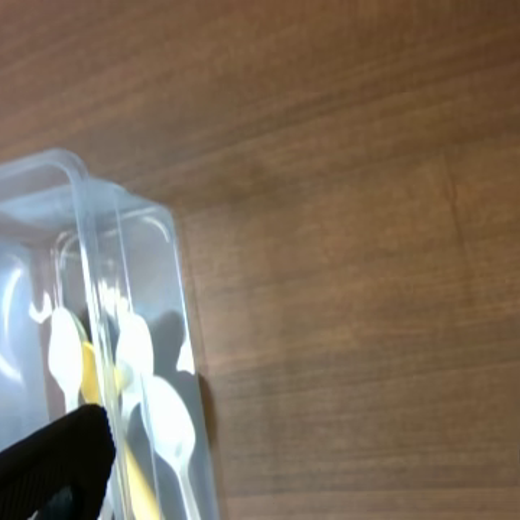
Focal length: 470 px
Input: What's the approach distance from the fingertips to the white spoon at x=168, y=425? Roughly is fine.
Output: approx. 175mm
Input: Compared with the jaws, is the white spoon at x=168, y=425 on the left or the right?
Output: left
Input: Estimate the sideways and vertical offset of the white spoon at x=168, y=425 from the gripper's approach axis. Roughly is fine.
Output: 104mm left, 170mm down
